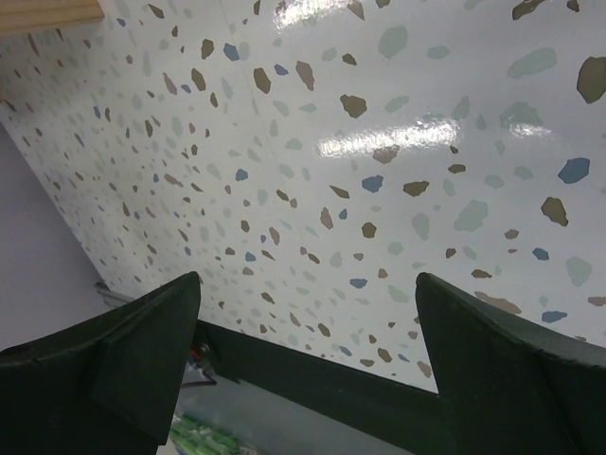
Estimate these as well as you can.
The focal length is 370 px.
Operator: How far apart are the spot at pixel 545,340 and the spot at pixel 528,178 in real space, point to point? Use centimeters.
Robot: Approx. 16 cm.
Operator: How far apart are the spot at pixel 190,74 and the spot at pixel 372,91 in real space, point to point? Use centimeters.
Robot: Approx. 17 cm.
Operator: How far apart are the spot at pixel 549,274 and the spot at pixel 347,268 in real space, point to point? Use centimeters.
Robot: Approx. 15 cm.
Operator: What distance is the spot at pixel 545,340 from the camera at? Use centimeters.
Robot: Approx. 8 cm.
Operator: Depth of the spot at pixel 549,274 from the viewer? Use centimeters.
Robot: Approx. 23 cm.
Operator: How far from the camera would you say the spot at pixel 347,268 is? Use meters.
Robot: Approx. 0.33 m.
